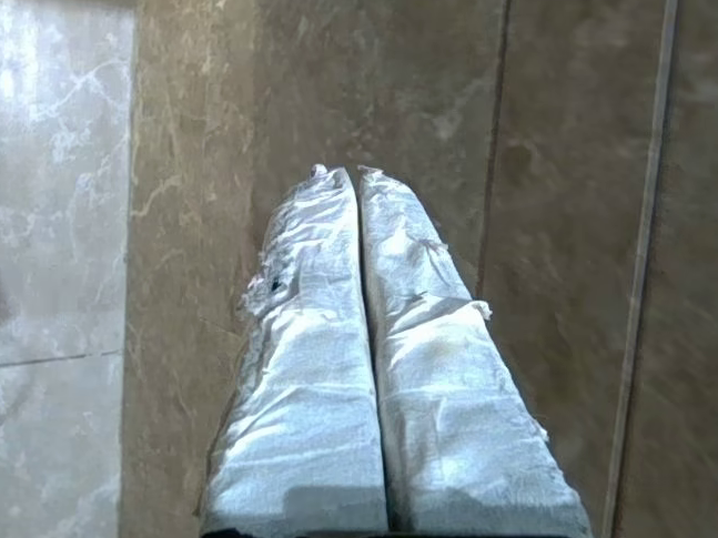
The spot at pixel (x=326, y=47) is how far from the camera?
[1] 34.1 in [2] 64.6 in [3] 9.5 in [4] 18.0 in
4

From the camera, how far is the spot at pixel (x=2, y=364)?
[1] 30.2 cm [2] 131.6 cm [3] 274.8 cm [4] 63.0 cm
4

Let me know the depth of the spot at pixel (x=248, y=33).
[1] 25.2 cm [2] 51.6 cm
2

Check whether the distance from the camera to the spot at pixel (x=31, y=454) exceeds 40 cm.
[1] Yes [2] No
1

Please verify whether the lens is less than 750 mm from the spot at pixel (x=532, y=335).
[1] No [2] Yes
2

